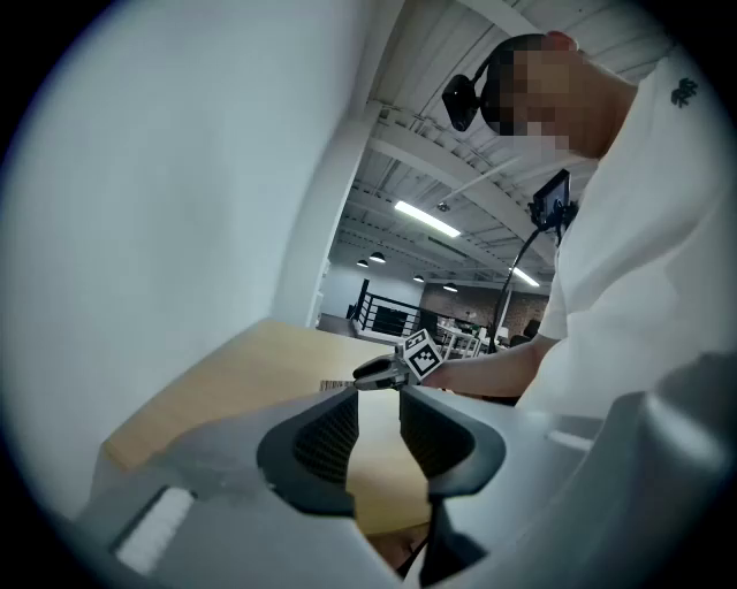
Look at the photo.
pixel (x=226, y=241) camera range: 0.42 metres
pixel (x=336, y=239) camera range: 3.98 metres
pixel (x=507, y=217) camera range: 1.88 metres
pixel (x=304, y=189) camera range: 0.99 metres
